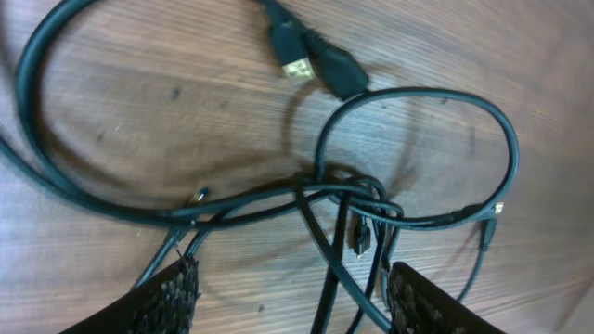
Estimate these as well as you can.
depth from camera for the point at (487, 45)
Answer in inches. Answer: Roughly 8.7 inches.
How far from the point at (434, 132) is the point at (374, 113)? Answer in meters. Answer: It comes to 0.065 meters.
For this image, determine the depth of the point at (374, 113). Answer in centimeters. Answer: 20.3 centimeters, roughly.
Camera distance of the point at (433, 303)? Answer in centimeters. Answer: The point at (433, 303) sits about 6.7 centimeters away.
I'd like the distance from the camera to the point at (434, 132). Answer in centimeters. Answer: Approximately 23.6 centimeters.
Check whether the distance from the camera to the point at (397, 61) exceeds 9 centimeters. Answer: Yes
